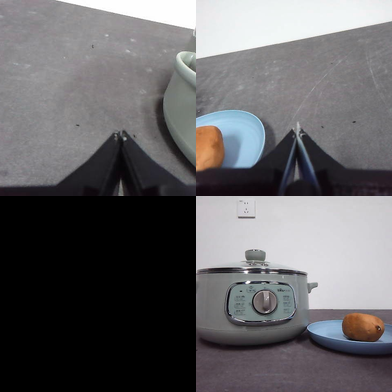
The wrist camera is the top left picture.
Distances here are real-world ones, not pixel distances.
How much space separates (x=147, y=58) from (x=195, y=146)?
28.7cm

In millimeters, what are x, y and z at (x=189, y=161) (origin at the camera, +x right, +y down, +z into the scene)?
(101, 70, 264)

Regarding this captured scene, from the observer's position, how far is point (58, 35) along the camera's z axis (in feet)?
1.689

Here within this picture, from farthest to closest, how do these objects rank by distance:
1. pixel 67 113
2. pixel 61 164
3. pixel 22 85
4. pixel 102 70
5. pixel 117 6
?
pixel 117 6, pixel 102 70, pixel 22 85, pixel 67 113, pixel 61 164

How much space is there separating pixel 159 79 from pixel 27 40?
10.11 inches

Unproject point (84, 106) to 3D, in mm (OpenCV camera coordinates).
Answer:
(-19, 11, 338)

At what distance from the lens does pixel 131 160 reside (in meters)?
0.095

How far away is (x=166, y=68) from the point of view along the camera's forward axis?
477 millimetres

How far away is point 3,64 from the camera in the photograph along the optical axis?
1.273 feet

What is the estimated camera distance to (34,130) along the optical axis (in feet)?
0.943

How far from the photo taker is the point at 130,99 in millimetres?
371

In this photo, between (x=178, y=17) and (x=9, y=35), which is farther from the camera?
(x=178, y=17)

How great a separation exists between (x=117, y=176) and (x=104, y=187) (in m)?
0.031

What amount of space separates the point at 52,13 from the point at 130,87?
33.3 cm

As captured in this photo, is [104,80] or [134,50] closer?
[104,80]

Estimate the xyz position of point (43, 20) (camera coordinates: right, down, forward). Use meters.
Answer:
(-0.125, -0.179, 0.567)

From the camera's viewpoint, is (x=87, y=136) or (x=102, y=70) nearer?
(x=87, y=136)

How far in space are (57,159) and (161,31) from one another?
528 millimetres

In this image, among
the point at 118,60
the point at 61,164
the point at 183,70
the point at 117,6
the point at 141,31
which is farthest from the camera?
the point at 117,6

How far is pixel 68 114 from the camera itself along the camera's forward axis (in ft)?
1.045

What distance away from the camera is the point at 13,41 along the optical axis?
0.457 metres

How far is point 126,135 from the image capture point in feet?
0.411

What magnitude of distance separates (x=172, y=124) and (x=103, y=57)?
0.232 metres
